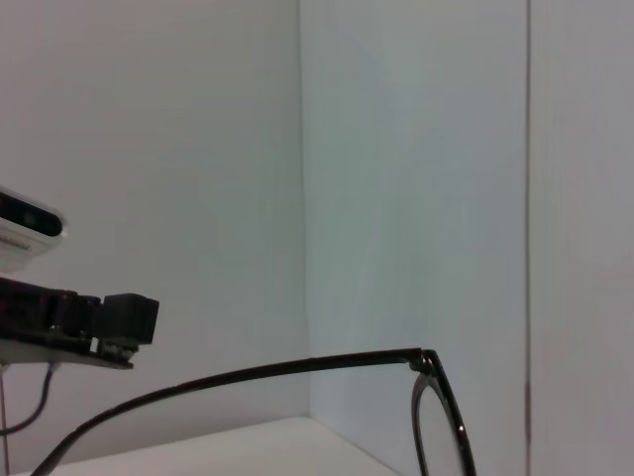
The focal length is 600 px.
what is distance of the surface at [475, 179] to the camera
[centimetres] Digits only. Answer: 56.9
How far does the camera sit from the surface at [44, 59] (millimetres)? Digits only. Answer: 709
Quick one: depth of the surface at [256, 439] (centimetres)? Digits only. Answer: 81.5
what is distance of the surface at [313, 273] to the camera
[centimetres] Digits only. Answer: 87.7
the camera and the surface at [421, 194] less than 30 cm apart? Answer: no
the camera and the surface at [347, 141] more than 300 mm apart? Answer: yes
